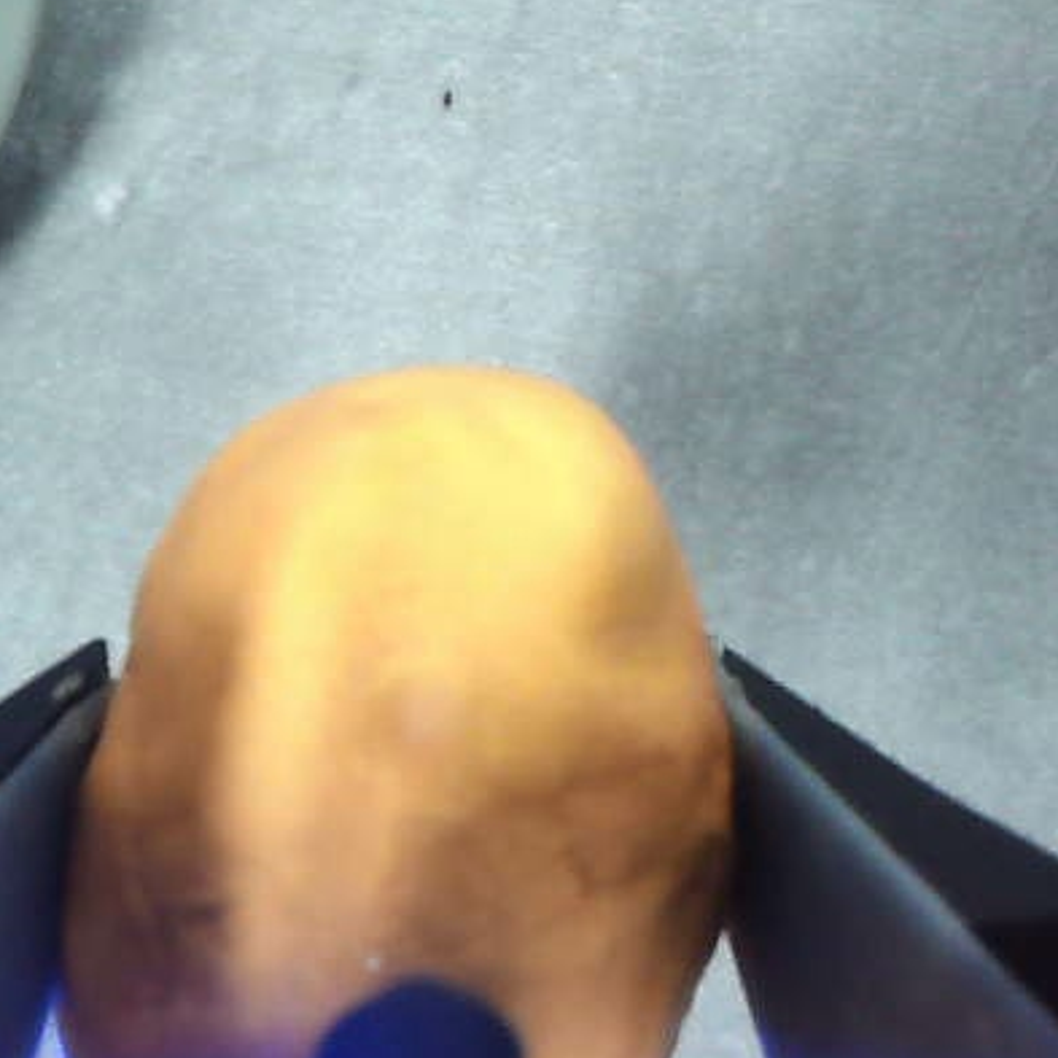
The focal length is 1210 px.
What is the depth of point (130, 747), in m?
0.102
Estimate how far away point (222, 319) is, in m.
0.293
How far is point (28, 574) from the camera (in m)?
0.289
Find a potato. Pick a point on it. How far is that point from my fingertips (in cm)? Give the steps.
Where the fingertips would meet: pixel (399, 672), depth: about 13.4 cm
Potato: pixel (410, 712), depth: about 8.9 cm
Ahead = object depth - fingertip depth = 8.9 - 13.4 = -4.5 cm
Right of the fingertips: about 0.1 cm
Down from the fingertips: about -0.6 cm
Total distance = sqrt(ahead^2 + right^2 + down^2) = sqrt((-4.5)^2 + 0.1^2 + (-0.6)^2) = 4.5 cm
